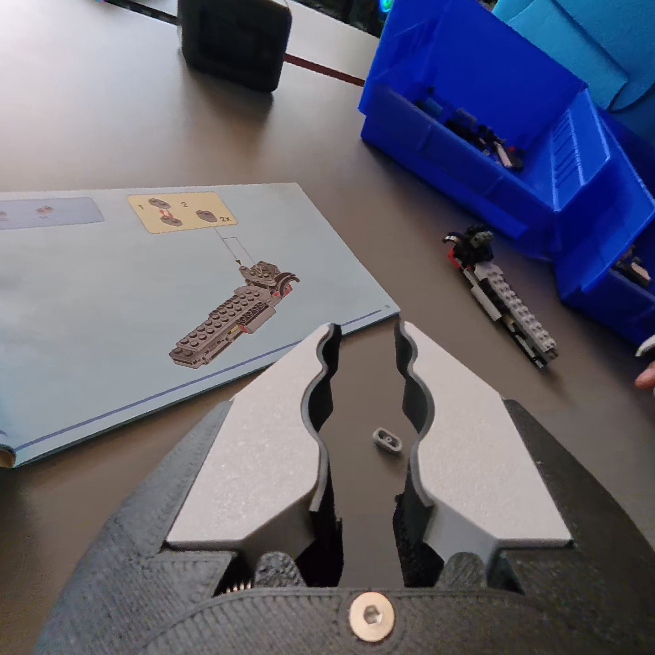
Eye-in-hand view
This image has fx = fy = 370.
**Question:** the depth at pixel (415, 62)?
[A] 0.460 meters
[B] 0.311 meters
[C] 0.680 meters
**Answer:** A

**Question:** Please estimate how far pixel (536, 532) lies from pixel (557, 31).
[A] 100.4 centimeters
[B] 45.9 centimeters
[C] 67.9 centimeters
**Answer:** C

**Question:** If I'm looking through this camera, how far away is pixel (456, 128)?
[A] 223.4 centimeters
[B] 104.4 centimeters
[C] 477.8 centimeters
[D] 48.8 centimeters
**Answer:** D

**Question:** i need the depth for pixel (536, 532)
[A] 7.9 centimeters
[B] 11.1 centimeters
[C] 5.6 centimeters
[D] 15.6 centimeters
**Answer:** C

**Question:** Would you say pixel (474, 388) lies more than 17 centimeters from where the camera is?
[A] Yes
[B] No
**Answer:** B

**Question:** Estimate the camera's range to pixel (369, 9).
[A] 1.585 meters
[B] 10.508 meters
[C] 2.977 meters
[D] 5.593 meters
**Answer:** C

